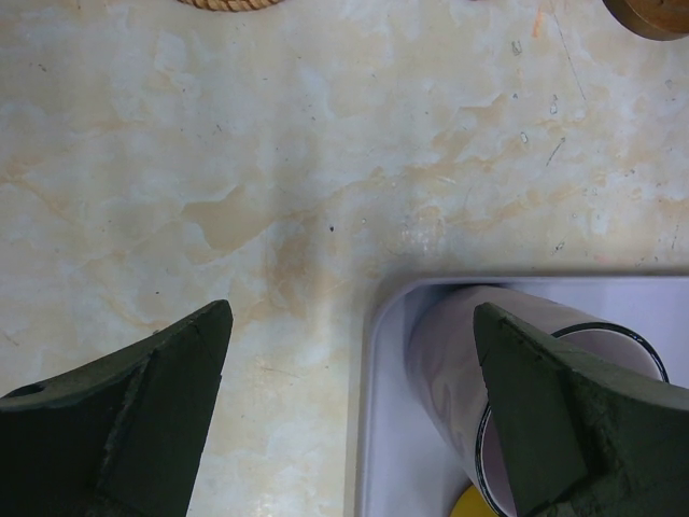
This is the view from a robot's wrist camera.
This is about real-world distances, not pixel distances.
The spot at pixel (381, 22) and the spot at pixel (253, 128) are 8.3 cm apart.
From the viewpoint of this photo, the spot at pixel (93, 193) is 19.1 cm away.
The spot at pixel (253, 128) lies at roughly 20.2 cm from the camera.
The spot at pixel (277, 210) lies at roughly 21.0 cm from the camera.
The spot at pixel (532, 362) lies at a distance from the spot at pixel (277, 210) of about 14.5 cm.
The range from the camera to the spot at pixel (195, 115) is 19.5 cm.
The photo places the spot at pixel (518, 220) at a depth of 24.0 cm.
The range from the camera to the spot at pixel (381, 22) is 20.6 cm.
